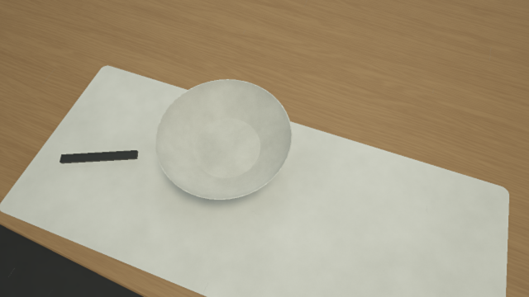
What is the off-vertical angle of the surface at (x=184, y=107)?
45 deg
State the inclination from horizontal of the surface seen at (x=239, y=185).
38 deg
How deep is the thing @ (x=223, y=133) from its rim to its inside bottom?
3 centimetres
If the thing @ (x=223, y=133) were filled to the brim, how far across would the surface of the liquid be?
16 centimetres
